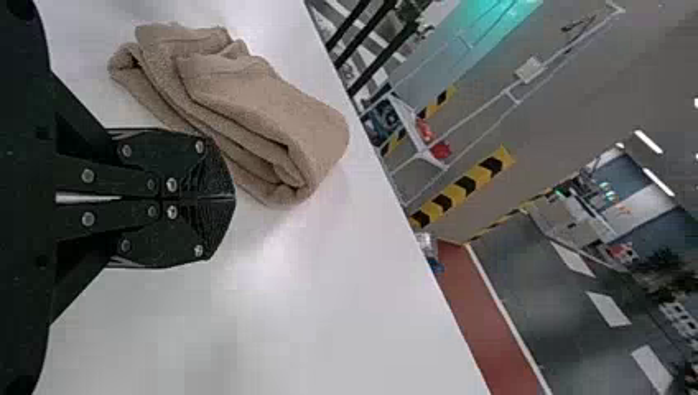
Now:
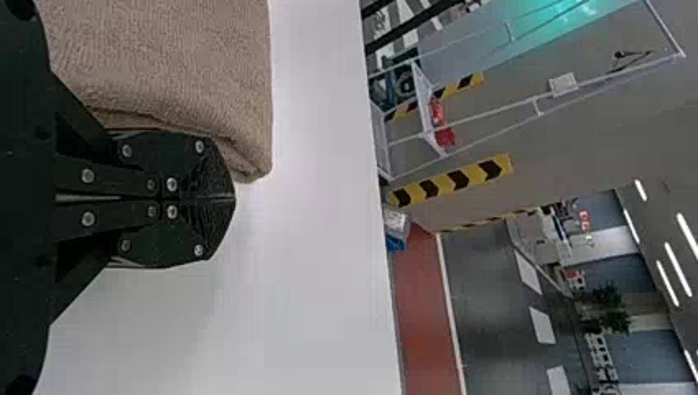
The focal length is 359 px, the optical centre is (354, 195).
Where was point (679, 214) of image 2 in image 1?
[696, 155]
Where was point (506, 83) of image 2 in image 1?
[478, 85]
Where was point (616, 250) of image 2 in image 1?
[654, 211]
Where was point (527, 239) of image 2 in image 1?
[557, 226]
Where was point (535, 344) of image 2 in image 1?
[609, 330]
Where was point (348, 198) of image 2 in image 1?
[366, 194]
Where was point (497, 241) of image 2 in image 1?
[529, 235]
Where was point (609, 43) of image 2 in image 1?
[557, 22]
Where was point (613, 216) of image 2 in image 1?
[636, 178]
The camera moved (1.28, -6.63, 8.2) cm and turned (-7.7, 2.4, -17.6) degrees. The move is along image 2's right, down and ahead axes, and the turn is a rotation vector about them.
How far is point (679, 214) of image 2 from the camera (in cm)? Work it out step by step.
Same point in image 1: (696, 155)
Lens distortion: small
With the camera's turn undone = (696, 155) rotated by (7.7, -2.4, 17.6) degrees = (673, 209)
Shift in x = 673 − 679 = -6 px, too small to triangulate
Depth by eye ≈ 667.6 cm
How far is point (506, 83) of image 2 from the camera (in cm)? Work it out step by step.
Same point in image 1: (478, 85)
Lens distortion: small
With the camera's turn undone = (478, 85) rotated by (7.7, -2.4, 17.6) degrees = (502, 75)
Shift in y = 75 − 83 = -8 px, too small to triangulate
Depth by eye ≈ 213.9 cm
